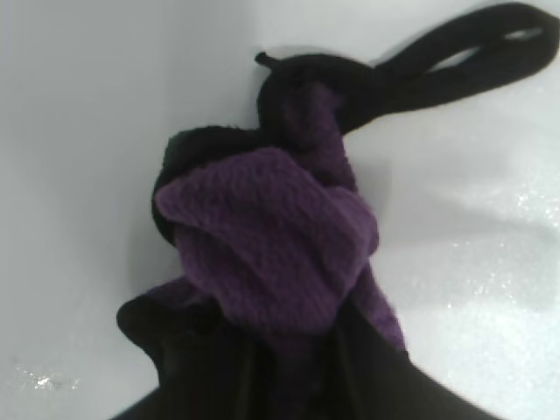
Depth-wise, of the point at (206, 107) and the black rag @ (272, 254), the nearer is the black rag @ (272, 254).
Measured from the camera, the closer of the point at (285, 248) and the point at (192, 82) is the point at (285, 248).
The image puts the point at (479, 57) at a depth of 11 centimetres.
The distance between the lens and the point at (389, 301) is 13 centimetres.
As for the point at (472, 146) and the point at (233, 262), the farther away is the point at (472, 146).
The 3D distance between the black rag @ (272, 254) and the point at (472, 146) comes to 6 centimetres.
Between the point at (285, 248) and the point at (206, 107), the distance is 5 centimetres.
